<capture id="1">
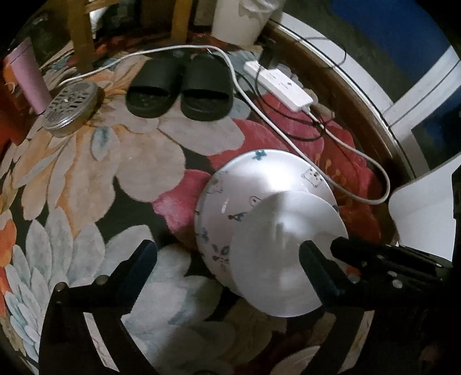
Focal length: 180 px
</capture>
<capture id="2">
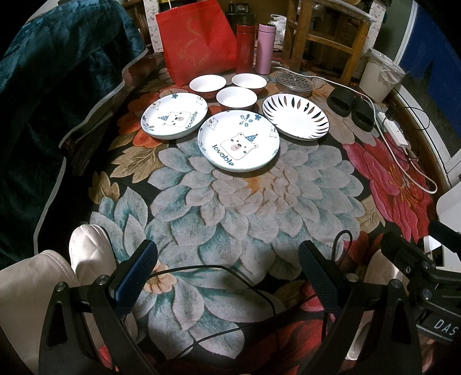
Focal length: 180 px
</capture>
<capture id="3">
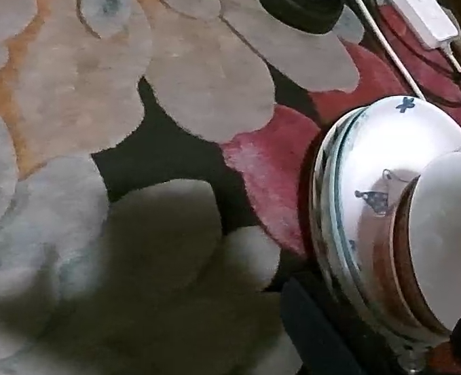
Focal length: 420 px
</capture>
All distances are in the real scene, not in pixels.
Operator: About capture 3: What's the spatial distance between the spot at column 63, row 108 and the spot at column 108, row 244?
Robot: approx. 97 millimeters
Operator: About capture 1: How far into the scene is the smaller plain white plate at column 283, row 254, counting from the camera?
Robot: approx. 158 millimeters
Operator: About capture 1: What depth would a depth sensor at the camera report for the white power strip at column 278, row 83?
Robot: approx. 350 millimeters
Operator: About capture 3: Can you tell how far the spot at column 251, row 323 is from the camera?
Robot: approx. 262 millimeters
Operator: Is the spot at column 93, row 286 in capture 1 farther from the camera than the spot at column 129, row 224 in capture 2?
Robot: nope
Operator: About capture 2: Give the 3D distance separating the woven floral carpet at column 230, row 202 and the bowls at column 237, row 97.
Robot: approx. 315 millimeters
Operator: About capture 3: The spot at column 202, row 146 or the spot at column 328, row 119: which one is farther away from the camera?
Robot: the spot at column 328, row 119
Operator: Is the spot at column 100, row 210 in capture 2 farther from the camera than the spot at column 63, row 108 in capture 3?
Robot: yep
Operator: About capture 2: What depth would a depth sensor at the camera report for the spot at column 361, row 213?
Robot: approx. 333 millimeters
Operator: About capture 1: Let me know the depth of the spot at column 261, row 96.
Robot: approx. 347 millimeters
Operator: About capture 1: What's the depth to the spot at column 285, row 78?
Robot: approx. 371 millimeters
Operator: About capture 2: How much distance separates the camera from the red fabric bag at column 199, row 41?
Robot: approx. 402 millimeters
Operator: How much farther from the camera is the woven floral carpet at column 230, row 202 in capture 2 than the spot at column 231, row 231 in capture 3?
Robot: 72 millimeters
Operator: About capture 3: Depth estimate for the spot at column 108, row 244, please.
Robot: approx. 242 millimeters
